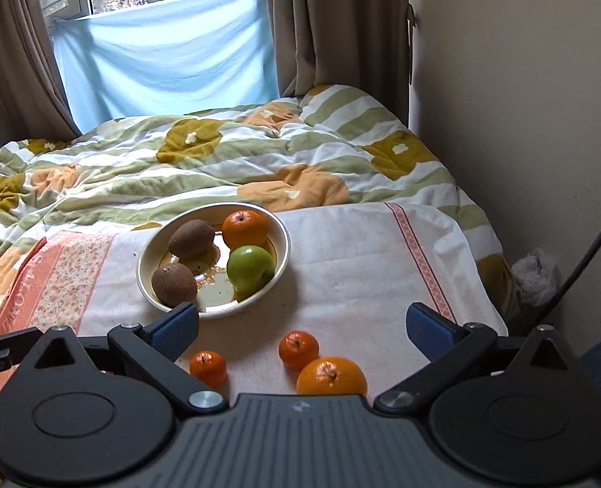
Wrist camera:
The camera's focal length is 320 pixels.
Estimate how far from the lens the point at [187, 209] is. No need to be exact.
79 centimetres from the camera.
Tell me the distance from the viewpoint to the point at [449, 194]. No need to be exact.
Close to 70 centimetres.
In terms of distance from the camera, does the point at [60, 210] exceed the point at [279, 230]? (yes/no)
yes
